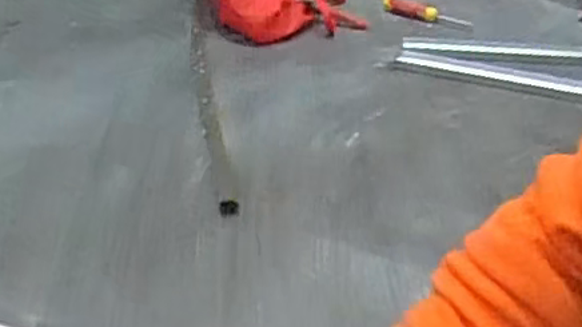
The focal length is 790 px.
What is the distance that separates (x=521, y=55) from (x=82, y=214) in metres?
0.780

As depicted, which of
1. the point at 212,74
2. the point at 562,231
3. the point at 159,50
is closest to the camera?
the point at 562,231

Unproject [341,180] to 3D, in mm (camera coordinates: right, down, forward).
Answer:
(66, 22, 1052)

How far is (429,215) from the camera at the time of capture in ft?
3.033

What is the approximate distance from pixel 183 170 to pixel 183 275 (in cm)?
16.4

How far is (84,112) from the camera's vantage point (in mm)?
1102

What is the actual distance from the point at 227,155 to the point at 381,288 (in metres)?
0.320

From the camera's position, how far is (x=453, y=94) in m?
1.212

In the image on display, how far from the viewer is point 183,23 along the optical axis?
1.372 m

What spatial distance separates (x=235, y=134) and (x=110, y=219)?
0.809 feet

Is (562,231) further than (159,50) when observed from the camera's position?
No

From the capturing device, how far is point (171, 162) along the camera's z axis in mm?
1013

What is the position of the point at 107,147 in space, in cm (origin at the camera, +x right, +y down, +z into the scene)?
(-25.0, -2.2, 107.6)

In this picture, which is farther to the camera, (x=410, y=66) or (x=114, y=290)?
(x=410, y=66)

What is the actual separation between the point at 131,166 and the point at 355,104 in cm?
34.1

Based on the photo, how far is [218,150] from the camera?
109.0 centimetres

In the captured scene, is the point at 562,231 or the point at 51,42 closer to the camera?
the point at 562,231

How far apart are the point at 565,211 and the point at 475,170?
750mm

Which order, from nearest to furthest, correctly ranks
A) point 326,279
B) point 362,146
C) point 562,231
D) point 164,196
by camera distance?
1. point 562,231
2. point 326,279
3. point 164,196
4. point 362,146

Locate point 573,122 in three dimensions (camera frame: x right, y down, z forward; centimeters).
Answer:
(41.0, -6.1, 114.4)

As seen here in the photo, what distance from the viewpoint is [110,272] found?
874 millimetres

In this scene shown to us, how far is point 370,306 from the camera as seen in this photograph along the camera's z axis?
2.747 ft

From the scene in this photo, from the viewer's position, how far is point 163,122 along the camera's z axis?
1104 millimetres
